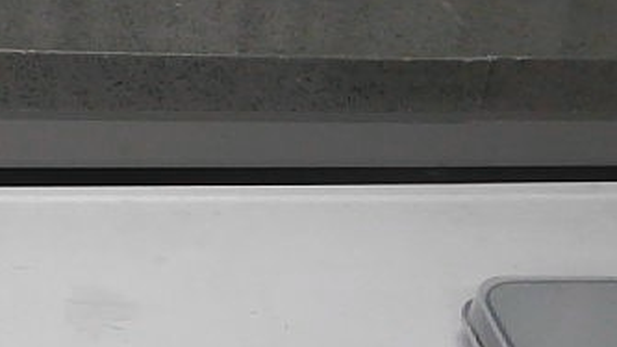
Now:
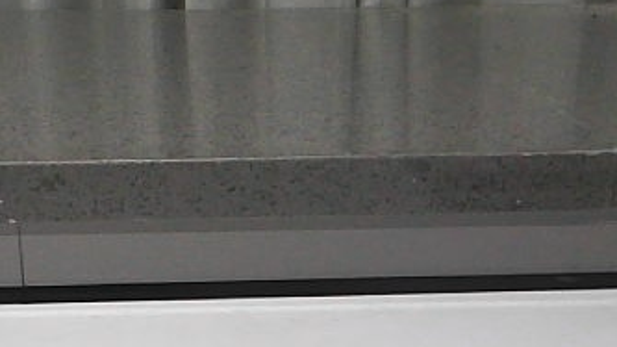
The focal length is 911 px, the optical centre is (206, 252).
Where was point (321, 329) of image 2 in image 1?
[201, 222]
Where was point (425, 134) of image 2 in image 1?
[313, 28]
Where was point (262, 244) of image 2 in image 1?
[148, 134]
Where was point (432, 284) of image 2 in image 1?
[310, 176]
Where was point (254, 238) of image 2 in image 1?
[141, 129]
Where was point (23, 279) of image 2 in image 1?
out of view
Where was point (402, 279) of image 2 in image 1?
[283, 170]
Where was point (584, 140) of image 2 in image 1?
[463, 43]
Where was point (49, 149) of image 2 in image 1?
out of view
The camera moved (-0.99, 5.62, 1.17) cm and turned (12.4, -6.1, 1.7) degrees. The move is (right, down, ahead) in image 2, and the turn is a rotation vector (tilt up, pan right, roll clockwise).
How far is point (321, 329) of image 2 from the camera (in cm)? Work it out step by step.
In image 1: (201, 222)
Lens distortion: small
Corrected for the turn = (201, 222) rotated by (-12.4, 6.1, -1.7) degrees = (301, 420)
Disparity in y = 420 − 329 = 91 px
Pixels from centre = 420 − 252 = 168 px
Depth = (focal length × move down − pixels from centre × move ahead) / disparity = (911 × 5.62 − 168 × 1.17) / 91 = (5119.82 − 196.56) / 91 = 4923.26 / 91 = 54.1 cm
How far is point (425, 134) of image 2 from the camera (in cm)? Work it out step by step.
In image 1: (313, 28)
Lens distortion: small
Corrected for the turn = (313, 28) rotated by (-12.4, 6.1, -1.7) degrees = (405, 223)
Disparity in y = 223 − 134 = 89 px
Pixels from centre = 223 − 252 = -29 px
Depth = (focal length × move down − pixels from centre × move ahead) / disparity = (911 × 5.62 − (-29) × 1.17) / 89 = (5119.82 − (-33.93)) / 89 = 5153.75 / 89 = 57.9 cm
